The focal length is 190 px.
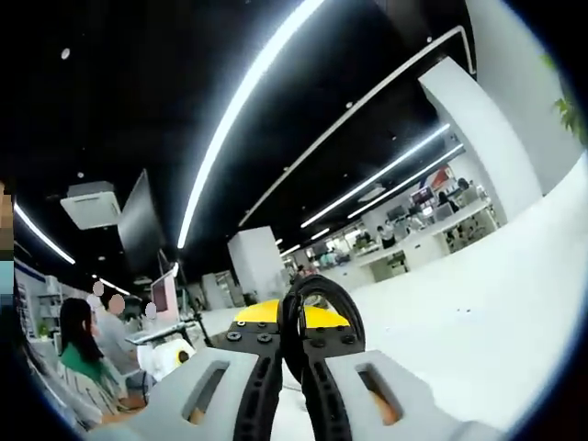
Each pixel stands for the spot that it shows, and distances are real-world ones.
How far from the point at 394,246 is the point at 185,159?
3.488 meters

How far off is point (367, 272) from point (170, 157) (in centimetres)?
347.5

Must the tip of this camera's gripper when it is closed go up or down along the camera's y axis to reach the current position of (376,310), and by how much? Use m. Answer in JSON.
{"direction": "down", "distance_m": 0.278}

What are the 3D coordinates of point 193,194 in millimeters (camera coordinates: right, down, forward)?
(-1612, -426, 2875)

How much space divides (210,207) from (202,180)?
139.4 cm

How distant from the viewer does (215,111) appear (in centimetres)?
195.9

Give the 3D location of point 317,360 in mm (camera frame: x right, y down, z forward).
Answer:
(10, 54, 60)

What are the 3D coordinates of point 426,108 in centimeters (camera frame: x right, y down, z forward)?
(257.6, -213.6, 259.7)

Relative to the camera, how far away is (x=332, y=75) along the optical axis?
188.6cm

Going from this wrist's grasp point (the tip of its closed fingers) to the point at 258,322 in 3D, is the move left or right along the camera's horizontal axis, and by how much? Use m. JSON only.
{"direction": "left", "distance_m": 0.027}

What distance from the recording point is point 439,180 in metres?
3.924

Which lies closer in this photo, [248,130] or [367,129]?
[248,130]

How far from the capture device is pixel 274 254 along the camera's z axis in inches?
199.24

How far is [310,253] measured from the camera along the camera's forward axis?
16.190 ft

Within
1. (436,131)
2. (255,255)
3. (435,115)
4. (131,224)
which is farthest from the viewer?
(255,255)

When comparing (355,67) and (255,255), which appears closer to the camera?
(355,67)

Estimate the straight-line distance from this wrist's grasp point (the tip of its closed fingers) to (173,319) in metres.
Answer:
0.864

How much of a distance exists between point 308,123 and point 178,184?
2311mm

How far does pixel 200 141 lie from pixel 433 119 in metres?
4.429

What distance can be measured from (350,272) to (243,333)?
306.4cm

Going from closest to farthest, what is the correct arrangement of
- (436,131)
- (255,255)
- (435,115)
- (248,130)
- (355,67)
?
(355,67) < (248,130) < (435,115) < (436,131) < (255,255)

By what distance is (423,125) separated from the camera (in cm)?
307.3

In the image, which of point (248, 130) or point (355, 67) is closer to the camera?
point (355, 67)

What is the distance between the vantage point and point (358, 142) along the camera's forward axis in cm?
340.3

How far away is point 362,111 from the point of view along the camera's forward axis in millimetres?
2612

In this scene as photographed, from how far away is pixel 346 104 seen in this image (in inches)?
93.41

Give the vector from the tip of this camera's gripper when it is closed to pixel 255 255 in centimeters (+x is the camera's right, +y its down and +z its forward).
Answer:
(-94.0, 85.4, 474.8)
